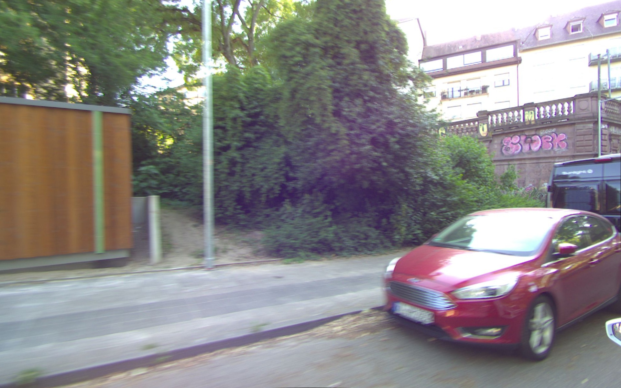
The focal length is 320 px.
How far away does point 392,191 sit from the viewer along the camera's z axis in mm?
10769

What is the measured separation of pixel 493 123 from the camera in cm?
2148

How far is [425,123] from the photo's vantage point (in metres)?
7.92

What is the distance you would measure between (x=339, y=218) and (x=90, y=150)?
6.11m

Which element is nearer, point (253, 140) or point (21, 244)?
point (21, 244)

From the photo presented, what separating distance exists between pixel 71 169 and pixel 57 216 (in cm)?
86

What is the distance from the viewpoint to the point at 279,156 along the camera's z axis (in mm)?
9100

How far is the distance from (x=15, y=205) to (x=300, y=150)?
6.77 meters

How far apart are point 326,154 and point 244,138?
3281mm

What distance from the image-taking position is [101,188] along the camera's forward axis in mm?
6253

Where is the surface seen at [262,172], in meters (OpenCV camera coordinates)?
(-1.47, -0.68, 9.26)

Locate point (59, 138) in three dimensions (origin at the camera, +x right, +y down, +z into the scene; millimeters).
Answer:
(-4705, -1026, 5908)

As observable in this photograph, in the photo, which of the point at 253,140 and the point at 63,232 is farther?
the point at 253,140

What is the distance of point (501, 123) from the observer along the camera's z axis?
69.8ft

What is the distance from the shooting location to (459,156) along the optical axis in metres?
12.7

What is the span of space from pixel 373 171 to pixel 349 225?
1.63m

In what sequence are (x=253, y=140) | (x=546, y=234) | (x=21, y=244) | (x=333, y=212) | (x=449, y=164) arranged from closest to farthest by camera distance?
(x=546, y=234), (x=21, y=244), (x=253, y=140), (x=333, y=212), (x=449, y=164)

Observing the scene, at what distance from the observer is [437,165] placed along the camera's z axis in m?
11.3

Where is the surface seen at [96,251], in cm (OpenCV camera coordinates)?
(-420, 103, 620)

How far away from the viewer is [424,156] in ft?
27.5

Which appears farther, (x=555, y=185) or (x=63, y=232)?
(x=555, y=185)

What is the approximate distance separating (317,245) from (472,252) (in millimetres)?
5027

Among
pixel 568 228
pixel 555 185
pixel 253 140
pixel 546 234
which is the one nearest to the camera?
pixel 546 234
